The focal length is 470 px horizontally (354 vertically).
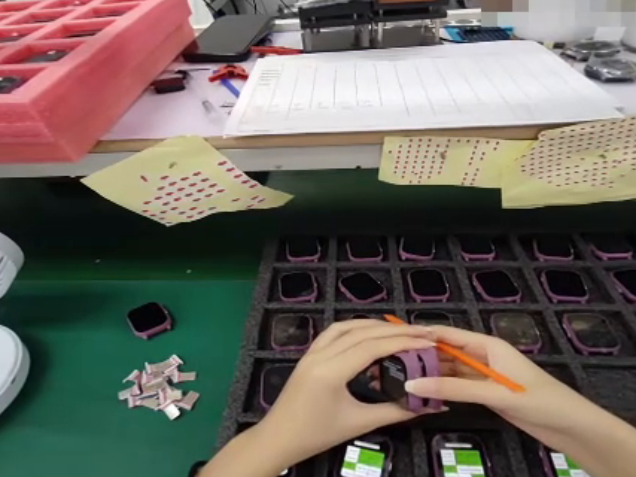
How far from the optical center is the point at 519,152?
0.37m

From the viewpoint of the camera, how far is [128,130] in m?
0.40

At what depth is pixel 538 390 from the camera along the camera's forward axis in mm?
298

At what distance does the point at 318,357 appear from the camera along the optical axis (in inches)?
13.08

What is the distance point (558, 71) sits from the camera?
1.363 feet

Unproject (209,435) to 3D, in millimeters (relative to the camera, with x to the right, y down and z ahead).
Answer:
(-90, 215, 417)

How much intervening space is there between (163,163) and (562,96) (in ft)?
1.11

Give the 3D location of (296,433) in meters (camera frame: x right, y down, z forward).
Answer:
(-0.014, 0.163, 0.320)

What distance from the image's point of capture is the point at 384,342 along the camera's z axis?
330mm

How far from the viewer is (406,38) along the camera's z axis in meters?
0.59

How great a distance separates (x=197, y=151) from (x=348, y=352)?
238 millimetres

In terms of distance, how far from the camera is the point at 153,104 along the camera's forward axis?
1.441ft

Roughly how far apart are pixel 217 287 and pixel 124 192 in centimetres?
18.2

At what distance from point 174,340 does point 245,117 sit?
305 millimetres

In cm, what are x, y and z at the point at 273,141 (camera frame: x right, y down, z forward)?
(-3.7, -10.5, 37.4)

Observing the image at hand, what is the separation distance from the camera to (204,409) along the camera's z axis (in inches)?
17.07

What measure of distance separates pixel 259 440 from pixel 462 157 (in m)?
0.31

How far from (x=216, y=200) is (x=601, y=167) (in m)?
0.34
